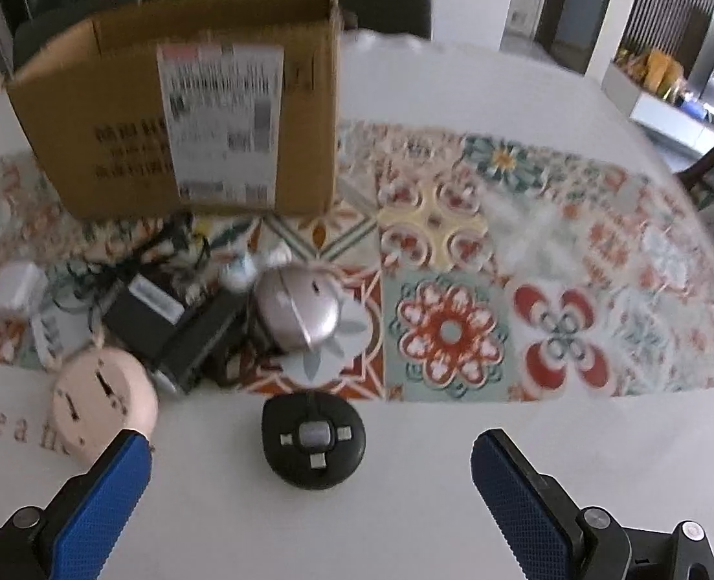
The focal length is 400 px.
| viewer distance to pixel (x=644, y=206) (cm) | 38.2 |
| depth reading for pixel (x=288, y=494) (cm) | 19.8 |
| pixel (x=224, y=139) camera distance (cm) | 23.2 |
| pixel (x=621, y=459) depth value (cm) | 22.0 |
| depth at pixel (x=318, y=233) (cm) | 30.3 |
